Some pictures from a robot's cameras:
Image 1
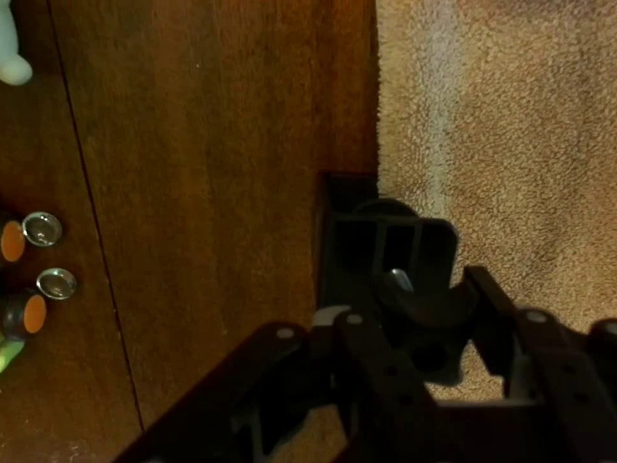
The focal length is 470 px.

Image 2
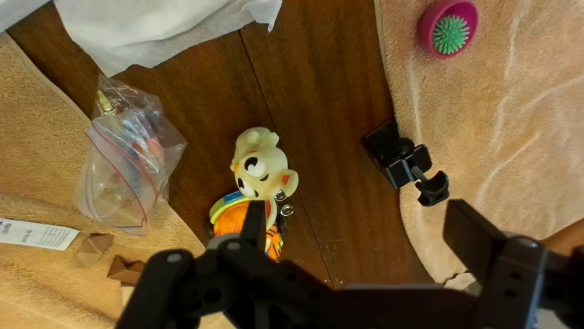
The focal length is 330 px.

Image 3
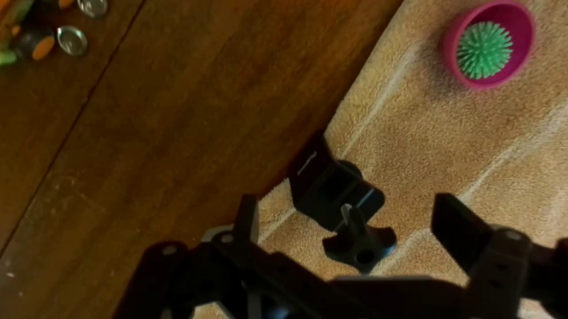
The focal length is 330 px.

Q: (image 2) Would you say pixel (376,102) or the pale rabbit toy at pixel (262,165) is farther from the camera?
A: Pixel (376,102).
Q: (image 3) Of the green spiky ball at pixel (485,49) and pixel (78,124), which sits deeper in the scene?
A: Pixel (78,124).
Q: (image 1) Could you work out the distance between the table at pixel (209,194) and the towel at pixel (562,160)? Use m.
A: Approximately 0.182 m.
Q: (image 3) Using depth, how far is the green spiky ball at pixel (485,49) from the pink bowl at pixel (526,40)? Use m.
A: Approximately 0.030 m.
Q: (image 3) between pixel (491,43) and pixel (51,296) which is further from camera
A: Pixel (51,296).
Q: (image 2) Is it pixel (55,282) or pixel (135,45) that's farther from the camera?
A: Pixel (55,282).
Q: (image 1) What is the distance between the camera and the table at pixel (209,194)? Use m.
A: Approximately 0.248 m.
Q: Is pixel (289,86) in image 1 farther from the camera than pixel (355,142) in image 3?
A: No.
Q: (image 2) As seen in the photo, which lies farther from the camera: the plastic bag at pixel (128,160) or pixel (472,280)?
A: Pixel (472,280).
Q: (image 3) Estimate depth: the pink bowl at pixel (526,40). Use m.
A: Approximately 0.223 m.
